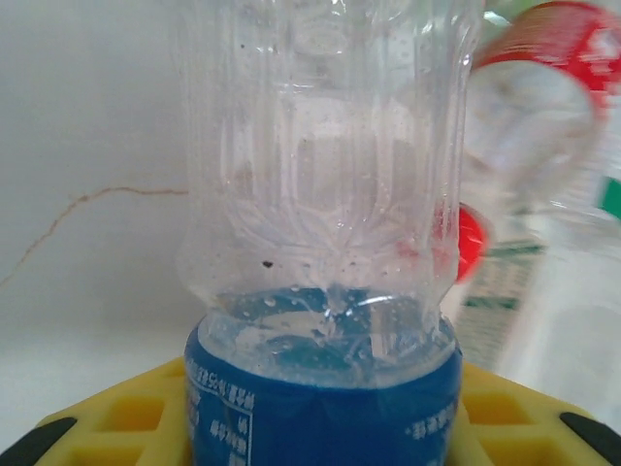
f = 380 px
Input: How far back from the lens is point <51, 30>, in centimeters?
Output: Point <51, 30> sits about 12.9 cm away.
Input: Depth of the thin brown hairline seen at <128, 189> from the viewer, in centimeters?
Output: It's 13.3 cm away.
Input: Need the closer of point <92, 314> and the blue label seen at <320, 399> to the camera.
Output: The blue label seen at <320, 399> is nearer.
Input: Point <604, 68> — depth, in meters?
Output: 0.146 m or so.
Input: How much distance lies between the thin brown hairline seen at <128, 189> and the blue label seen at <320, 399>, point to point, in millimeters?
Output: 109 mm or so.
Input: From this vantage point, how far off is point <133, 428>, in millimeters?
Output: I'd estimate 62 mm.
